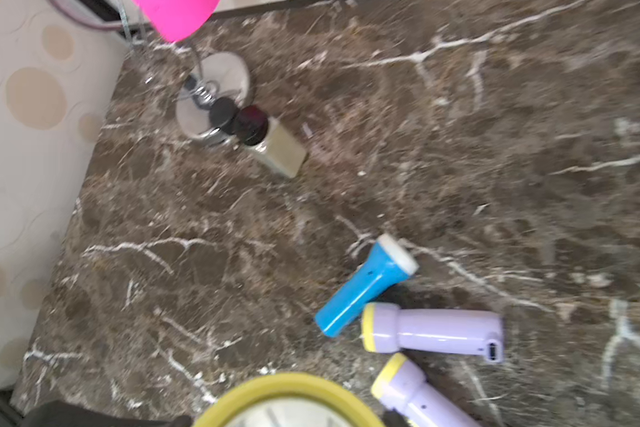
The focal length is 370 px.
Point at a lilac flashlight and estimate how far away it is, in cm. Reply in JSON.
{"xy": [401, 389], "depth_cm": 33.4}
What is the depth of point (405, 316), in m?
0.354
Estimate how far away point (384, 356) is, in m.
0.389
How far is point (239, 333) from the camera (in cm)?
47.9
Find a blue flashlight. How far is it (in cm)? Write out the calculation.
Location: (390, 264)
Edge pixels: (322, 329), (403, 247)
Apparent size = sqrt((403 - 322)^2 + (329 - 247)^2) = 115 px
Actual size: about 11.5 cm
Depth = focal length * actual size / apparent size = 370 * 11.5 / 115 = 37.0 cm
